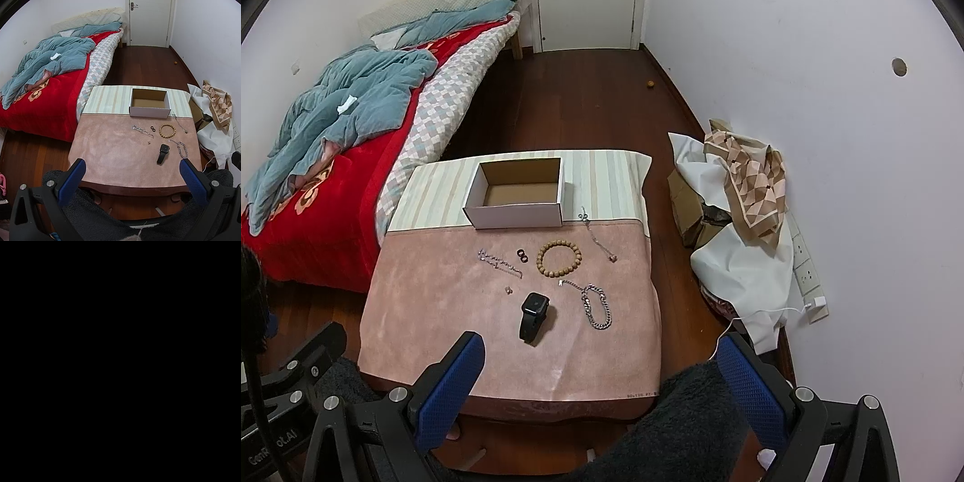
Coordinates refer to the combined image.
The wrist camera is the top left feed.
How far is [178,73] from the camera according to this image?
1.428 meters

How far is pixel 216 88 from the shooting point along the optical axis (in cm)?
76.3

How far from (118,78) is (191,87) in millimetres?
897

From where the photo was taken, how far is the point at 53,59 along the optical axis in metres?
0.728

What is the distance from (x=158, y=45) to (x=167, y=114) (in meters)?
2.324

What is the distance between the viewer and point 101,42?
1106mm

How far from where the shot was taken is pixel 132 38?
194.6cm

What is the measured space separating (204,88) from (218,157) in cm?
66.5

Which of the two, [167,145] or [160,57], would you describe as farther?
[160,57]

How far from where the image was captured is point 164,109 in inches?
17.98

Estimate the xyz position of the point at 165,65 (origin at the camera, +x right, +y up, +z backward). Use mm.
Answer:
(693, 880, -1556)

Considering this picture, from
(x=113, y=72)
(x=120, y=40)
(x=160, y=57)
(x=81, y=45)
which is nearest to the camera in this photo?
(x=81, y=45)

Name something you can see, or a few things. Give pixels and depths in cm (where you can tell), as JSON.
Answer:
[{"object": "door", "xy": [150, 22]}, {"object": "table", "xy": [131, 159], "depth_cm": 42.1}, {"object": "cardboard box", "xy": [149, 104], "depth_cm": 56.2}]

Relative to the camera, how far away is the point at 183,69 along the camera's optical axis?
1492 mm

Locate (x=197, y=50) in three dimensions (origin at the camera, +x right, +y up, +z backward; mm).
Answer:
(964, 932, -1019)

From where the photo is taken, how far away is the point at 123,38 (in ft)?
6.431

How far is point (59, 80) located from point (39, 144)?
0.739 meters

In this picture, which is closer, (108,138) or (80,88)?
(108,138)
